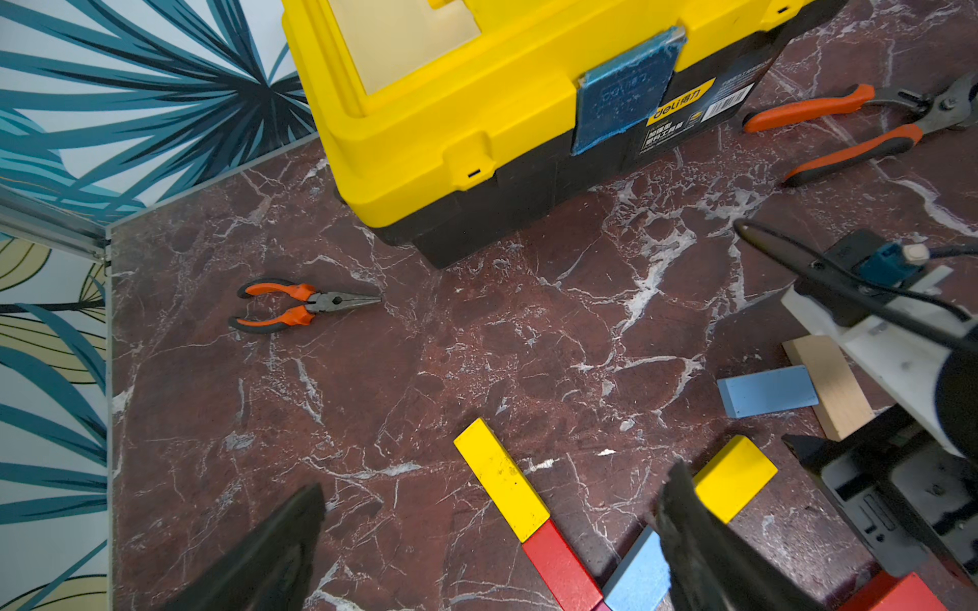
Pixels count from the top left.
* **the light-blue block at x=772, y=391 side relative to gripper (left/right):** right
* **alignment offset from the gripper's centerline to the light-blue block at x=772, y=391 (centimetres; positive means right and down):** 22.1, 8.9
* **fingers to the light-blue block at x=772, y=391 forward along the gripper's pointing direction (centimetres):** 14.6
